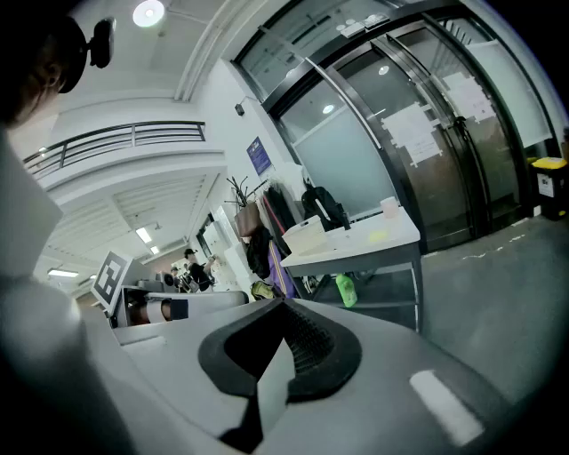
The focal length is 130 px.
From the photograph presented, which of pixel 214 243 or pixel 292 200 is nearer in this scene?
pixel 292 200

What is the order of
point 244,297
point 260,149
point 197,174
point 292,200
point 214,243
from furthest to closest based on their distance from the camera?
point 214,243 → point 197,174 → point 260,149 → point 292,200 → point 244,297

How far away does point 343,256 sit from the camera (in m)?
0.55

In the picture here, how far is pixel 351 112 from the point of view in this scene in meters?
1.12

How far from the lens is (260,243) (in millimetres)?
1371

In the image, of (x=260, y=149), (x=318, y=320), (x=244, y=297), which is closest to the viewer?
(x=318, y=320)

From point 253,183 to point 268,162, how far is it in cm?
40.8

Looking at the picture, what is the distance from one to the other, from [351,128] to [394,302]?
1674 mm

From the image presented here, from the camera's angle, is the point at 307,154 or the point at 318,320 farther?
the point at 307,154

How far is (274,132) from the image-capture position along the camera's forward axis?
155.9cm

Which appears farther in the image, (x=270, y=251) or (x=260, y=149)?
(x=260, y=149)

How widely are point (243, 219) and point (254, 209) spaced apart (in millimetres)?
172

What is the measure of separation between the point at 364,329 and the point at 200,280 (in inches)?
121.89

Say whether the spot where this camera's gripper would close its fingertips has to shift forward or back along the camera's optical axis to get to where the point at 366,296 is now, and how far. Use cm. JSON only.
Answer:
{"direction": "forward", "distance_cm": 54.3}

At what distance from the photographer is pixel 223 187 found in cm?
242.8

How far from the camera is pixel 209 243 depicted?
2.70 metres

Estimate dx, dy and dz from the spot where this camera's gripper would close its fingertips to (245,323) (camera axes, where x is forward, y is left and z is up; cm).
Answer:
(-4.3, 1.4, 0.2)

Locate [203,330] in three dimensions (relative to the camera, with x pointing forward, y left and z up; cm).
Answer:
(5.1, 3.9, -4.9)

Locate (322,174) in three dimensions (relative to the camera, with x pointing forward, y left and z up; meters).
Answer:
(1.621, -0.492, 0.719)

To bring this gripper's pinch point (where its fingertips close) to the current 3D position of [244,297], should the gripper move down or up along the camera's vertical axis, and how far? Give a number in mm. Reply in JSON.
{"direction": "down", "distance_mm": 21}

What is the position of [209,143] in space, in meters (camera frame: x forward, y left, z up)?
(1.906, 1.280, 1.498)

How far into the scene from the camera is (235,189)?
1557mm

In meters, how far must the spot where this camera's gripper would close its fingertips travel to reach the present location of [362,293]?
0.81

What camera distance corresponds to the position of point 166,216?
296.9 centimetres

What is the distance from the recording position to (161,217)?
9.269ft

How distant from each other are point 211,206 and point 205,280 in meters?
1.73

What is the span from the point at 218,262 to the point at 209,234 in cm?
66.4
